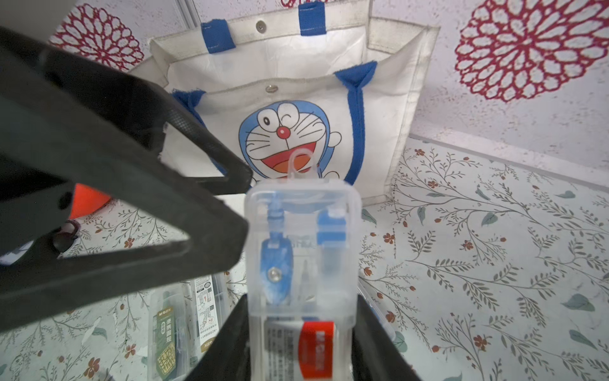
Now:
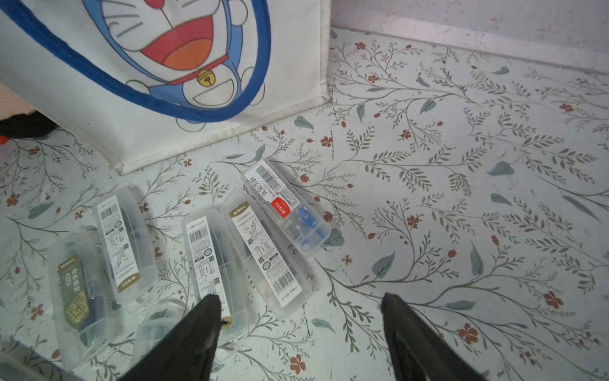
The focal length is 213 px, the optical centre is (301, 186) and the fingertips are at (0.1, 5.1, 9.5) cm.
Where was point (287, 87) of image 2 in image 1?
[358, 186]
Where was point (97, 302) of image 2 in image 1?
[182, 356]
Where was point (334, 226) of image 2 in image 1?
[396, 329]
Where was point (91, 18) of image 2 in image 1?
[238, 140]
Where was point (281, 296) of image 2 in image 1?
out of view
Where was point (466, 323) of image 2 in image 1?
out of view
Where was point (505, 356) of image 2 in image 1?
out of view
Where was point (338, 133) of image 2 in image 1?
[400, 232]
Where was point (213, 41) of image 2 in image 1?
[312, 156]
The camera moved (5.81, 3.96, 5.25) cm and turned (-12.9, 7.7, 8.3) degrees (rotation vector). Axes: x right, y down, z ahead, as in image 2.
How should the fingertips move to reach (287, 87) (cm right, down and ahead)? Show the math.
In image 1: (358, 186)
Lens distortion: small, but non-square pixels can throw off triangulation
Estimated depth: about 29.3 cm
Right of the camera: about -1.9 cm
Down from the camera: about -12.7 cm
Offset = (right, down, depth) - fingertips = (-1.9, -12.7, 29.3) - (0.1, 5.1, 9.5) = (-2.0, -17.8, 19.8) cm
Is that point where the fingertips would close? no
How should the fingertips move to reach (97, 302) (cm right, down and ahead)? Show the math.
In image 1: (182, 356)
Lens distortion: small
With the camera's turn undone = (182, 356) rotated by (12.9, -7.7, -8.3) degrees = (184, 313)
Disparity in x = 184 - 97 = 87 px
Pixels from centre = 184 - 301 = -117 px
Depth = (focal length * move right - pixels from centre * move ahead) / disparity = (213 * 5.81 - (-117) * 5.25) / 87 = (1237.53 - (-614.25)) / 87 = 1851.78 / 87 = 21.3 cm
Right of the camera: about -20.5 cm
Down from the camera: about 10.8 cm
Offset = (right, down, depth) - fingertips = (-20.5, 10.8, 21.3) - (0.1, 5.1, 9.5) = (-20.6, 5.7, 11.8) cm
Is that point where the fingertips would close? no
